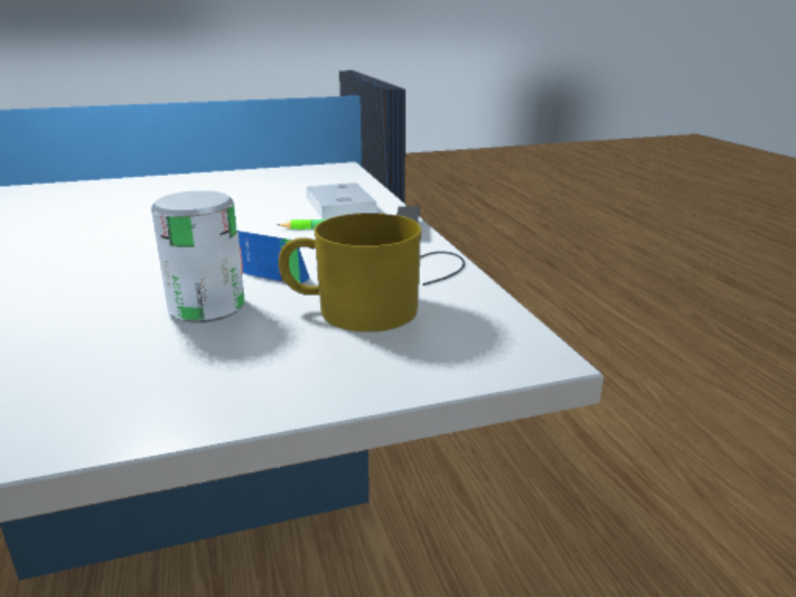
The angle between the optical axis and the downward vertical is 65 degrees.
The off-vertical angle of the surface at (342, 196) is 88 degrees.
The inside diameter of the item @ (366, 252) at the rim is 9.6 centimeters.
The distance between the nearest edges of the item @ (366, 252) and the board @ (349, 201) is 25.2 centimeters.
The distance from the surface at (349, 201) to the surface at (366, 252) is 38.8 centimeters.
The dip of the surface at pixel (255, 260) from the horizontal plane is 90 degrees.
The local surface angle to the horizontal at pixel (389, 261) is 90 degrees.
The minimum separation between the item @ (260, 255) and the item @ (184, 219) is 4.9 centimeters.
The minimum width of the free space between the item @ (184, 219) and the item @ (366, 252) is 3.8 centimeters.
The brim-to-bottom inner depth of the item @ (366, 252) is 8.1 centimeters.
